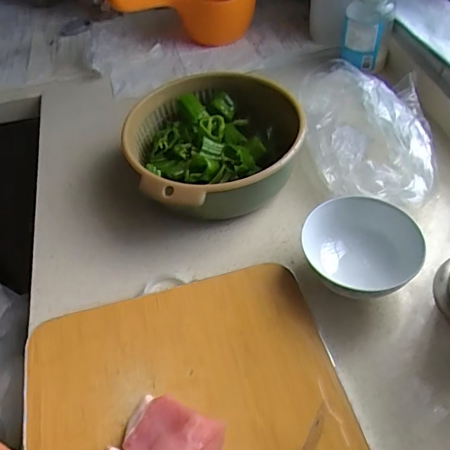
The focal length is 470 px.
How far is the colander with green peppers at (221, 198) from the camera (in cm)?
63.1
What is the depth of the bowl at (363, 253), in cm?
50.5
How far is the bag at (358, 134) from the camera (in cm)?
61.9
